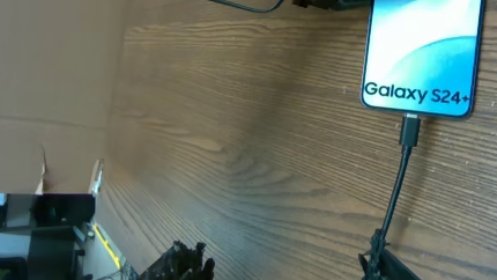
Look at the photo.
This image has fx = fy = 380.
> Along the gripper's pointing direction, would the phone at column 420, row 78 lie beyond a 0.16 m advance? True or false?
True.
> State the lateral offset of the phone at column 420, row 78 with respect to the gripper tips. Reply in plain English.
In the left-right direction, the phone at column 420, row 78 is displaced from the claw by 100 mm right.
